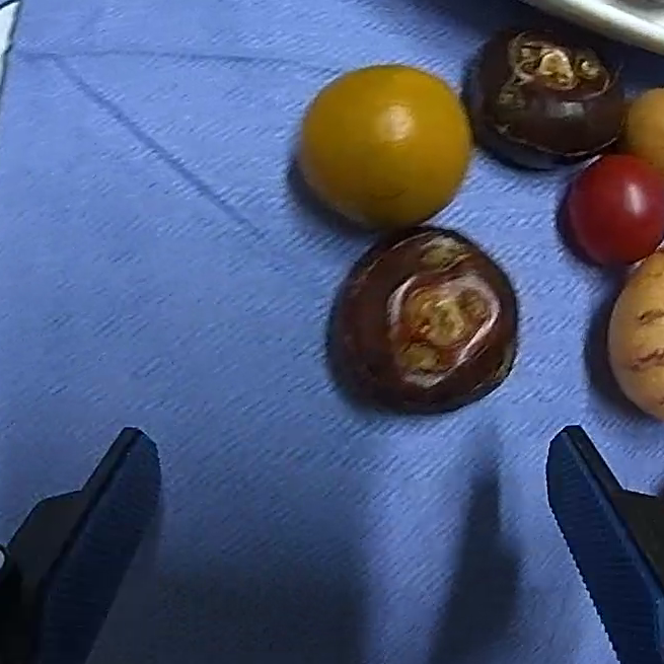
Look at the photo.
Which vertical edge of the picture, right or left, is furthest from the red cherry tomato at (618, 211)?
Answer:
left
If this image were projected onto a thin translucent screen, which side of the dark brown fruit at (422, 325) would the red cherry tomato at (618, 211) seem to be on, right or left, to someone standing behind the screen?
Answer:
left
